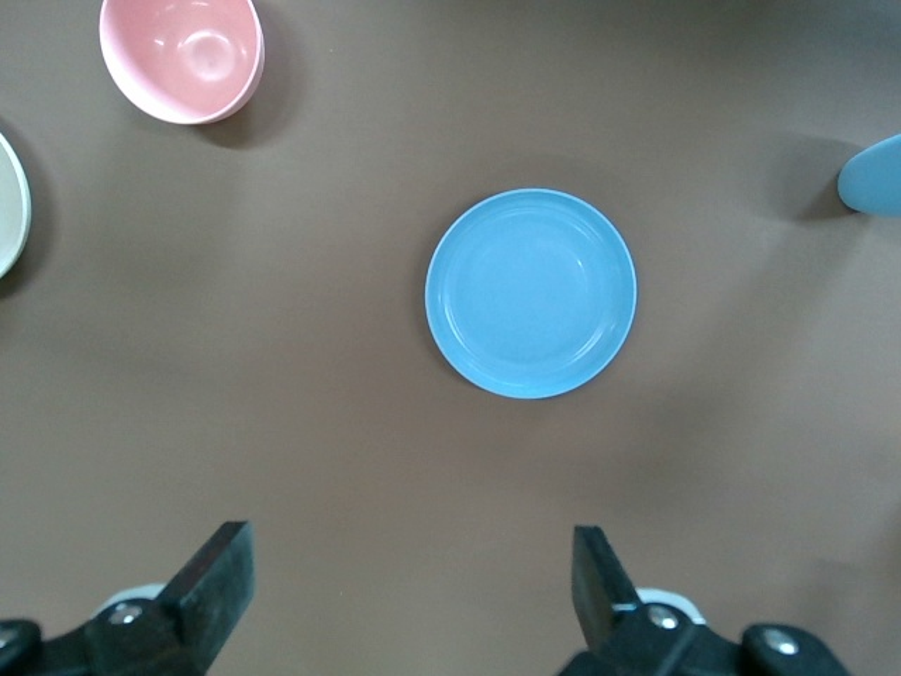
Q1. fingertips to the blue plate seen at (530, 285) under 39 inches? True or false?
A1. True

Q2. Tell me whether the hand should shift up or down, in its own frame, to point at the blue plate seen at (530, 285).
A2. Up

